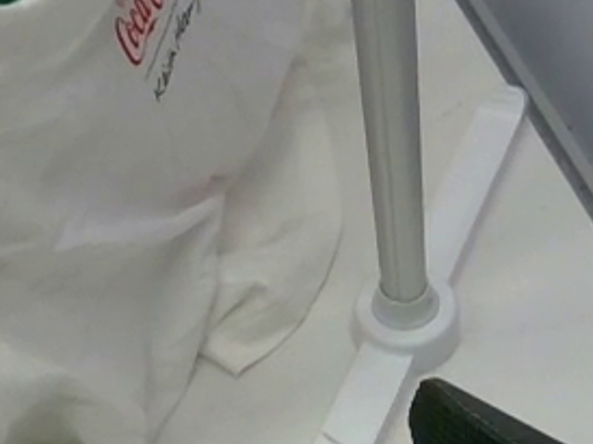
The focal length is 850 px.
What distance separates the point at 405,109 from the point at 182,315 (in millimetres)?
184

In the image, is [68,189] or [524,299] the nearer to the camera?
[68,189]

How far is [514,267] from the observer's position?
1.741 ft

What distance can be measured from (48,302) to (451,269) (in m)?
0.258

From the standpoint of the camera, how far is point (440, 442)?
14.2 centimetres

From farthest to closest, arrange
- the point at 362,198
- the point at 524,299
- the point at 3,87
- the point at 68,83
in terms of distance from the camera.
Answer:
the point at 362,198 > the point at 524,299 > the point at 68,83 > the point at 3,87

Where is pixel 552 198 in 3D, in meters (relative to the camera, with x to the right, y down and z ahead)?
(0.158, -0.014, 0.563)

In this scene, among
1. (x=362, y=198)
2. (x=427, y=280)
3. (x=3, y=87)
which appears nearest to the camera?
(x=3, y=87)

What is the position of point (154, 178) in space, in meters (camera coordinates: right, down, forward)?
(-0.068, -0.020, 0.404)

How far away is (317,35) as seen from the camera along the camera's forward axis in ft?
1.999

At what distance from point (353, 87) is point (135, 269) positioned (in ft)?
0.923

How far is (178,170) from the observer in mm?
427

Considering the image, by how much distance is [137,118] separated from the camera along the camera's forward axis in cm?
36.8

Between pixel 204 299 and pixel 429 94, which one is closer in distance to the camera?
pixel 204 299

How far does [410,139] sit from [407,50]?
0.046 meters

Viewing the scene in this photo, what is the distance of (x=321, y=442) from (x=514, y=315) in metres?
0.142

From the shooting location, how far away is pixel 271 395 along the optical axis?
487 millimetres

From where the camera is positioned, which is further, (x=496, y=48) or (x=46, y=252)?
(x=496, y=48)

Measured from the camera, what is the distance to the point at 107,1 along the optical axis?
12.52 inches

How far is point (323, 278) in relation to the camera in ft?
1.744

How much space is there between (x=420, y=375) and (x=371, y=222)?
11.9cm

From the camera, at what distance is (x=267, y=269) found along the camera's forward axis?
1.665ft

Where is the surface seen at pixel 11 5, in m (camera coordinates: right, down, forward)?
(-0.092, -0.070, 0.270)
